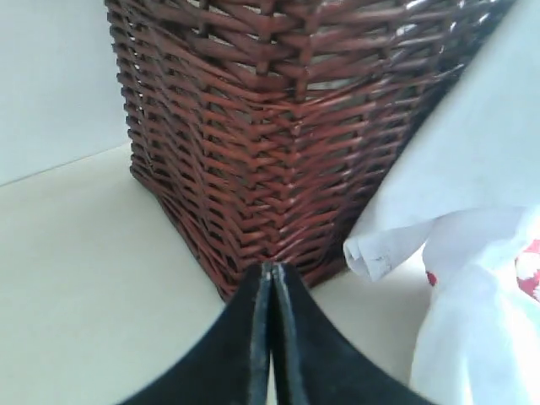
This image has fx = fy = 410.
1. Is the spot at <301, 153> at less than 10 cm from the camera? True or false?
False
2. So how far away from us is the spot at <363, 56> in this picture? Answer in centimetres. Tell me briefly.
Seen from the camera, the spot at <363, 56> lies at a depth of 20.7 cm.
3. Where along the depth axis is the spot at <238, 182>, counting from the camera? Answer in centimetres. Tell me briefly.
From the lens, the spot at <238, 182> is about 25.6 cm away.
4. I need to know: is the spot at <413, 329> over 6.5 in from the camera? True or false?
True
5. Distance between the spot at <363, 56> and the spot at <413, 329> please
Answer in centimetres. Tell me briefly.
Measured point to point, the spot at <363, 56> and the spot at <413, 329> are 25.1 cm apart.
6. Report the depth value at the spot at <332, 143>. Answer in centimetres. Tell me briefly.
In this image, the depth of the spot at <332, 143> is roughly 23.9 cm.
